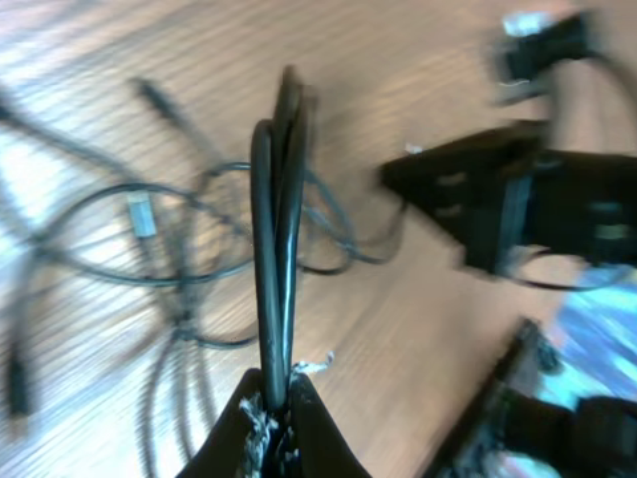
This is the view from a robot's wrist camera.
> Depth to point (x=297, y=385), please. [centimetres] Return JSON.
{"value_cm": 8.3}
> How far is point (x=418, y=247) from me, looking through this camera in centimetres? Return JSON.
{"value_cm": 44.3}
> Guess how far point (x=580, y=238) is from the lens. [centimetres] Return JSON.
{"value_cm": 23.8}
> how far is it point (x=89, y=129) to point (x=397, y=341)
[centimetres] Return JSON.
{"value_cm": 32.0}
> How far from the camera would you say point (x=495, y=438) is in centimetres? Return JSON.
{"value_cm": 47.9}
